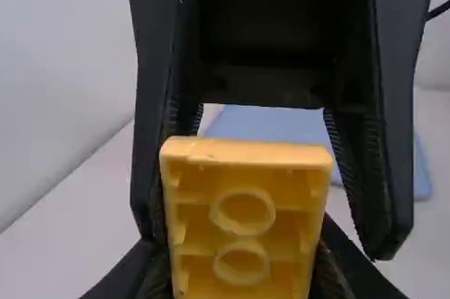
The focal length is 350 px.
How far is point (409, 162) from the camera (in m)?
0.067
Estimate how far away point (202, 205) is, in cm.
6.9
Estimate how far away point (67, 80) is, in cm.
55.4
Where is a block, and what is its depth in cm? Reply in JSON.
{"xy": [244, 225], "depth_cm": 7.1}
